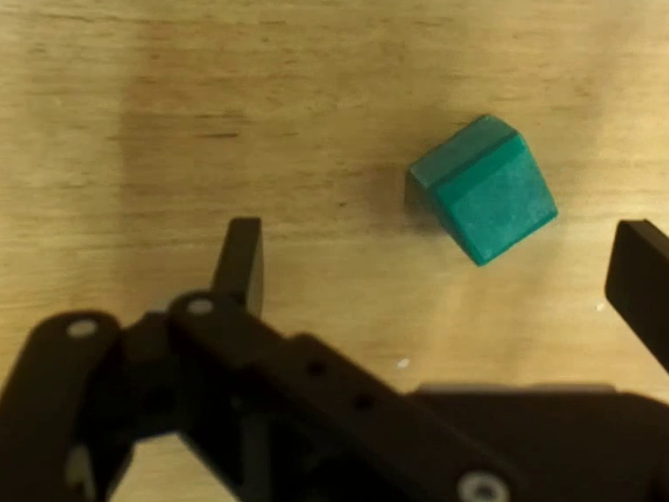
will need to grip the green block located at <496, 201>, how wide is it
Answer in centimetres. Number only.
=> 3.5
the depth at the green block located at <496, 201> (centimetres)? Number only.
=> 20.1
